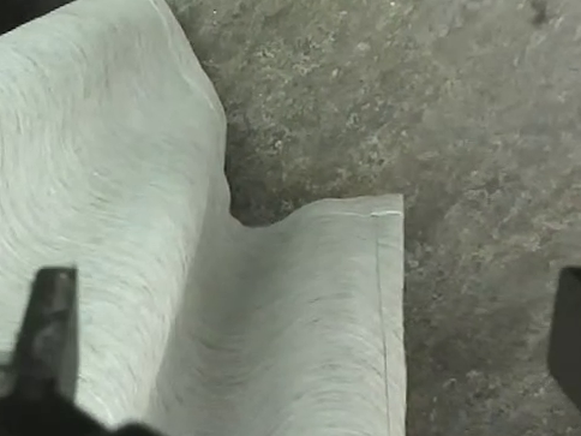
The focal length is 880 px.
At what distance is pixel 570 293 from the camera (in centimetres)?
16.3

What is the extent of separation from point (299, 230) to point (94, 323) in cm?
73.3

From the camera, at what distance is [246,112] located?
4.908 ft

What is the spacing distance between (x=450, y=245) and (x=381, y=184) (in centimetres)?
15.5

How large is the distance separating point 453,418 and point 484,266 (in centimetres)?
28.9

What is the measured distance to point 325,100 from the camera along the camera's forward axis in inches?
58.43

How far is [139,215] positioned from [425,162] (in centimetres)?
81.2

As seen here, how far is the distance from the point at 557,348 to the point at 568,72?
53.55 inches

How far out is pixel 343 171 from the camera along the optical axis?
4.978ft

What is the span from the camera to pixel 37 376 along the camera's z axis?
117 mm

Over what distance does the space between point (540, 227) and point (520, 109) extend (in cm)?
19.9

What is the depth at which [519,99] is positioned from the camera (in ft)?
4.818

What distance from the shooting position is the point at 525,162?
58.96 inches

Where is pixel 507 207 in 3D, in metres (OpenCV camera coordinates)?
(0.345, -0.019, 1.520)

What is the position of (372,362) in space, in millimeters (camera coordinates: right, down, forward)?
(74, 136, 868)

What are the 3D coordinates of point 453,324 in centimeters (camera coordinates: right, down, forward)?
(27.0, 18.2, 158.7)

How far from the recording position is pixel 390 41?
1452mm

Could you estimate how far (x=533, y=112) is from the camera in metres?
1.474
